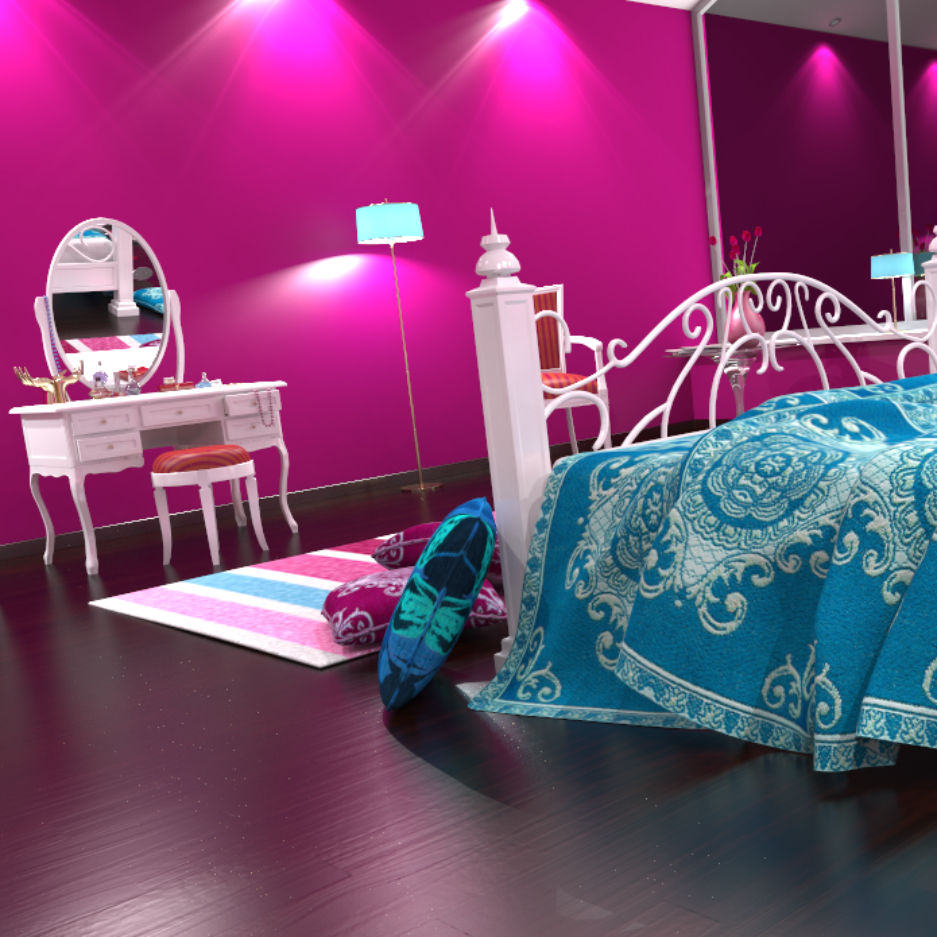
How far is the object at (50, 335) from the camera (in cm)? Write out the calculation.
Endpoints: (40, 296), (56, 373)
True span ≈ 29.6 cm
Span in the image = √((56 − 40)² + (373 − 296)²) = 79 px
Focal length ≈ 1200 px
Depth = focal length × true span / span in the image = 1200 × 29.6 / 79 = 449.6 cm
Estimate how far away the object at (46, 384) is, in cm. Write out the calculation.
Endpoints: (13, 370), (83, 365)
True span ≈ 25.7 cm
Span in the image = √((83 − 13)² + (370 − 365)²) = 70 px
Depth = focal length × true span / span in the image = 1200 × 25.7 / 70 = 440.6 cm
